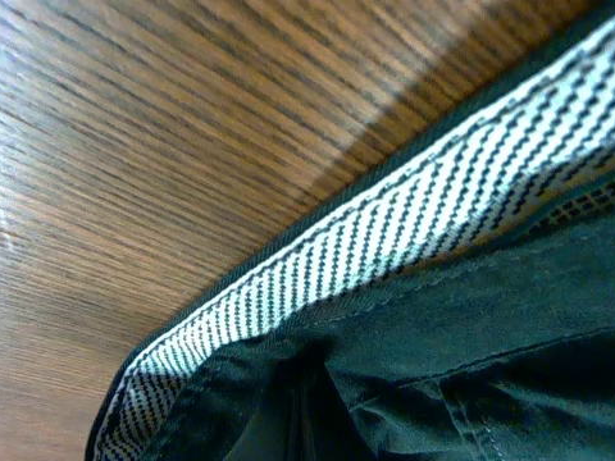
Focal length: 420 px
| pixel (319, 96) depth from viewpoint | 5.0 centimetres |
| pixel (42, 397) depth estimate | 12.5 centimetres |
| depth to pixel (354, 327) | 8.8 centimetres |
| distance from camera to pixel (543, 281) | 7.6 centimetres |
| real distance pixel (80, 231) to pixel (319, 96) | 4.6 centimetres |
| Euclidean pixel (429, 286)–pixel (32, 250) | 7.2 centimetres |
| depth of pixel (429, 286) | 7.7 centimetres |
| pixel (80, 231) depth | 6.9 centimetres |
